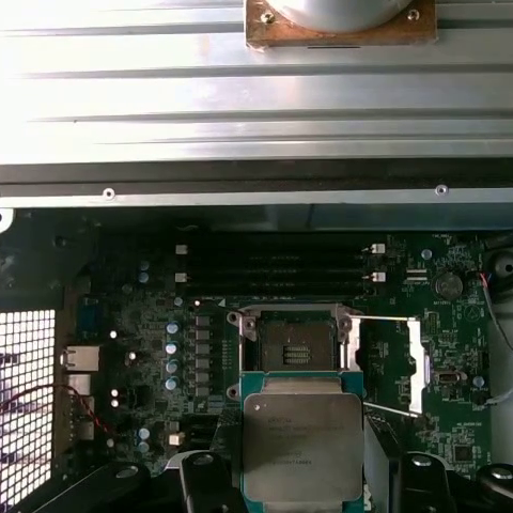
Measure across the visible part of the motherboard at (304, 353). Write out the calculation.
True span: about 28.3 cm
Edges: (100, 352), (487, 354)
Span in the image = sqrt((487 - 100)^2 + (354 - 352)^2) = 387 px
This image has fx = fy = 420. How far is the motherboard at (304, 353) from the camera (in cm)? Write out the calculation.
Depth = focal length * true span / span in the image = 420 * 28.3 / 387 = 30.7 cm
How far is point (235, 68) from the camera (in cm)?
35.0
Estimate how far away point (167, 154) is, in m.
0.344
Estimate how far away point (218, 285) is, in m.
0.319
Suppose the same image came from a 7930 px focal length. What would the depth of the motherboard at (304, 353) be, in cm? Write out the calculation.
Depth = focal length * true span / span in the image = 7930 * 28.3 / 387 = 579.9 cm
